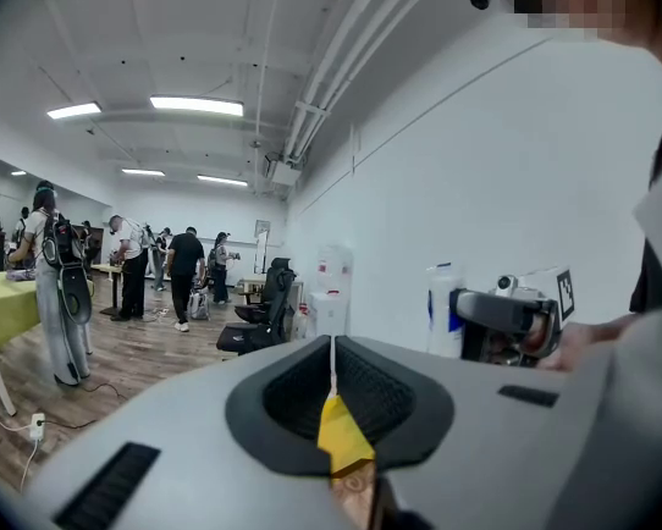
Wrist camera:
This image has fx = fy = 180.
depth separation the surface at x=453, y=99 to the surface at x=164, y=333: 1.19 m
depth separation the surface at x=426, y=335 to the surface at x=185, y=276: 1.31 m
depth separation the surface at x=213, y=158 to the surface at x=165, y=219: 0.58 m
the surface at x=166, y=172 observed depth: 3.90 m
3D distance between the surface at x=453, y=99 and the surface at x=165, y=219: 6.64 m
